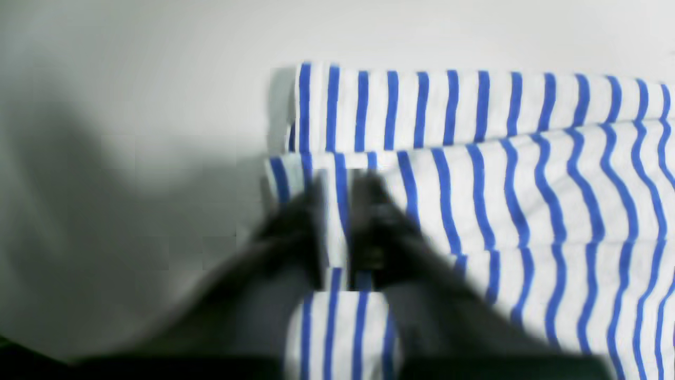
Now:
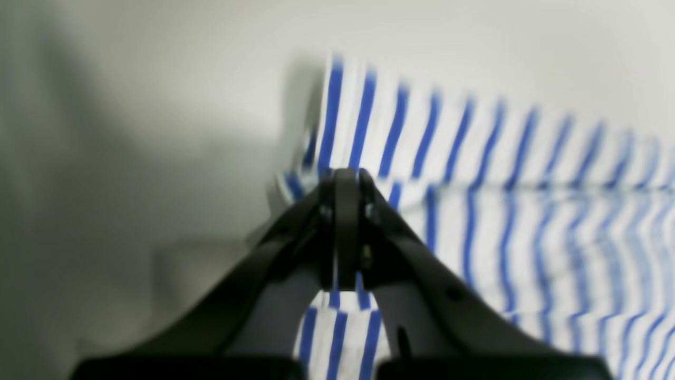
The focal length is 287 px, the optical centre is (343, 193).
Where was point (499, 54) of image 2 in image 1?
out of view
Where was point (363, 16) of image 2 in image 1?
out of view
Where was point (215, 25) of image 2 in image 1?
out of view
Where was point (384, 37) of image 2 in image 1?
out of view
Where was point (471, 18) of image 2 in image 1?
out of view
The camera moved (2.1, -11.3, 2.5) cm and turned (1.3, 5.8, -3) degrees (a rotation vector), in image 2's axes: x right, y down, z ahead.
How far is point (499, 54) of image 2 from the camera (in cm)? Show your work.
Match in image 1: out of view, so can't triangulate
Depth ≈ 15.4 cm
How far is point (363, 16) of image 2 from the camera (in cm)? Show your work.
Match in image 1: out of view, so can't triangulate
Depth ≈ 15.6 cm
